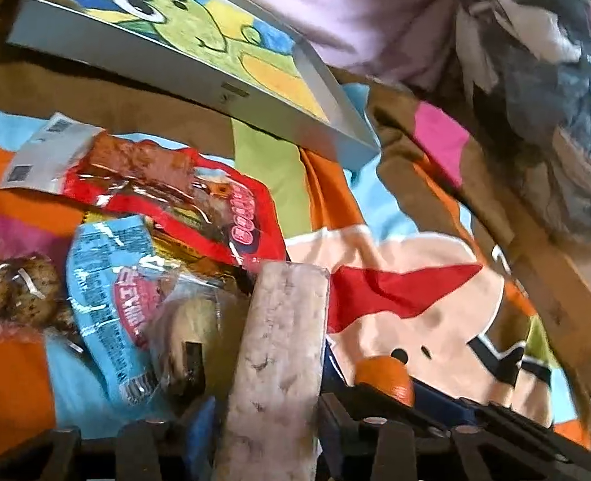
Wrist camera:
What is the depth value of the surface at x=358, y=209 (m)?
0.366
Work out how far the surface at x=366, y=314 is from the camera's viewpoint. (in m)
0.316
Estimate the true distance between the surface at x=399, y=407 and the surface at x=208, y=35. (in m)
0.378
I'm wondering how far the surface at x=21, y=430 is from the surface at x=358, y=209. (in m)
0.307
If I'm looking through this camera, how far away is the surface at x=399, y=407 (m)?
0.164
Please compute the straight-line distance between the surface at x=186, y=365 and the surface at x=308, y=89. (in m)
0.409
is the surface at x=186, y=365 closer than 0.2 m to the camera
yes
